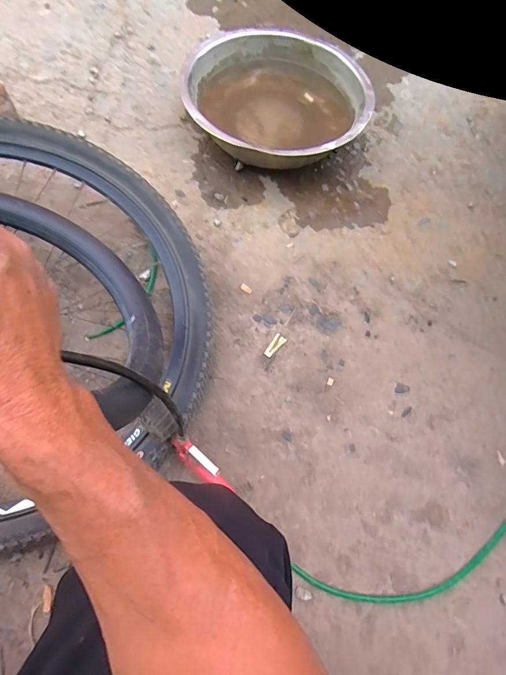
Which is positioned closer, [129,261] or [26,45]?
[129,261]

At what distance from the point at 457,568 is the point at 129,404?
53.3cm

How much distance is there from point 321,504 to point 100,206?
69.3 cm

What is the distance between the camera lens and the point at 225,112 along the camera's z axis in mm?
913

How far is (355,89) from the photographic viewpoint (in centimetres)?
85.6

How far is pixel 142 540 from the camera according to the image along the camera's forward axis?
7.32 inches

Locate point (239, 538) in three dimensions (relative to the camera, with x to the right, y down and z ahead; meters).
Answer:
(-0.010, 0.145, 0.294)

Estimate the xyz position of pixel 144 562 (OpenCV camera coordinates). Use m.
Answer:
(-0.049, 0.103, 0.185)

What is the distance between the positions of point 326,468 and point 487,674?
0.332m

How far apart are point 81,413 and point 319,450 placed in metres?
0.509

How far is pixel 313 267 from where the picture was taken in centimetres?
78.1

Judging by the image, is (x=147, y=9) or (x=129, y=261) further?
(x=147, y=9)

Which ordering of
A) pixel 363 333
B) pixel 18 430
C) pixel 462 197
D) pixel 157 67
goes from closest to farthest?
pixel 18 430 < pixel 363 333 < pixel 462 197 < pixel 157 67

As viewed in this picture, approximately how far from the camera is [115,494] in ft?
0.606

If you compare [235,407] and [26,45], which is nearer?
[235,407]

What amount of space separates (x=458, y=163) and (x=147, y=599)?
1033mm

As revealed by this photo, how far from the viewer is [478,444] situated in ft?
2.201

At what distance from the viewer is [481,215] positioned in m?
0.862

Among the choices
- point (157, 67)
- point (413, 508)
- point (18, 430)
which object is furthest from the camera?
point (157, 67)

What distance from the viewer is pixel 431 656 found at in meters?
0.552

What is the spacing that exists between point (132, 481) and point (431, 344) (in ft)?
2.174

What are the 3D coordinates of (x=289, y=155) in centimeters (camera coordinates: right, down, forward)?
(6.9, -34.5, 77.0)

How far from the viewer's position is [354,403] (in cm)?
68.1
